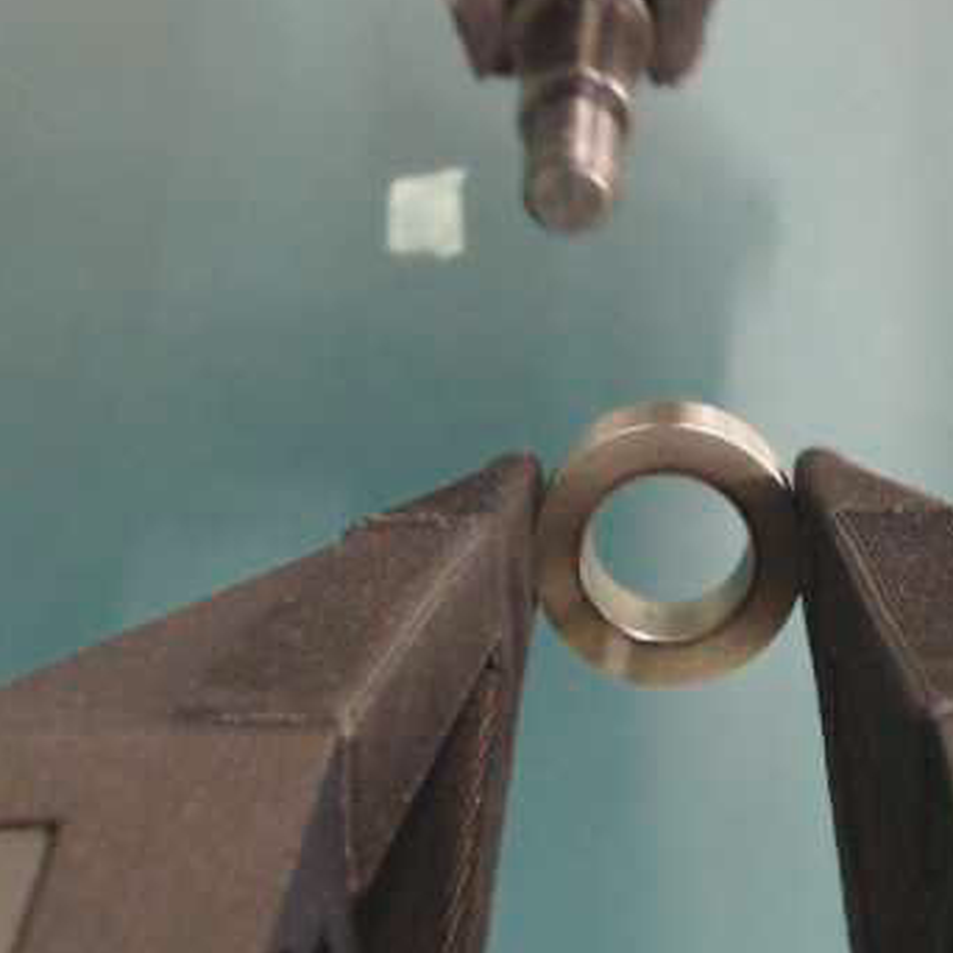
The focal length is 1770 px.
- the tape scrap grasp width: 0.012 m.
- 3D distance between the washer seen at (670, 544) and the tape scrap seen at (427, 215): 0.068 m.
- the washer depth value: 0.262 m.
